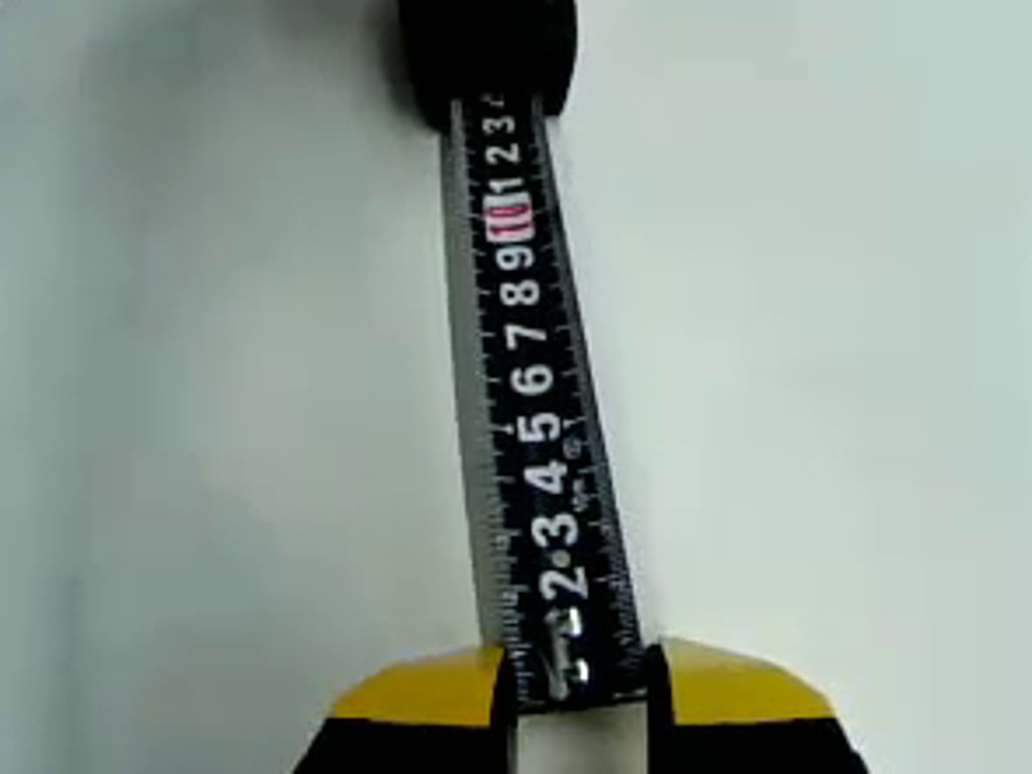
Q: Wider than 0.05 m? I mean the chunky black tape measure at x=557, y=583. Return a boolean.
A: false
